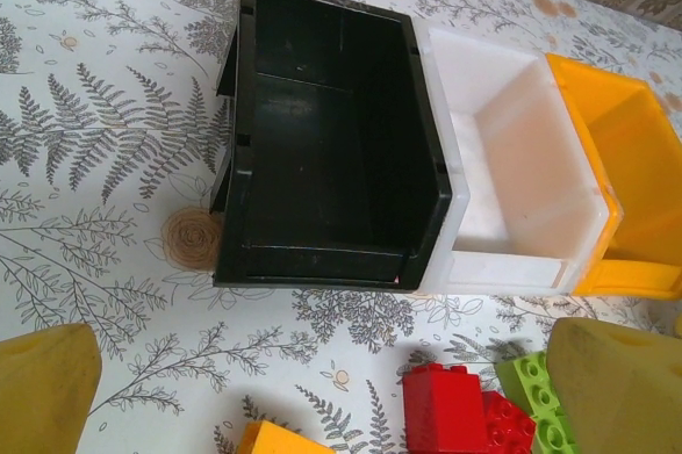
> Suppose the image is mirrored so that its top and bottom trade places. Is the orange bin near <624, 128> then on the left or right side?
right
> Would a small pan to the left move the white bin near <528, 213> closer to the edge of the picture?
yes
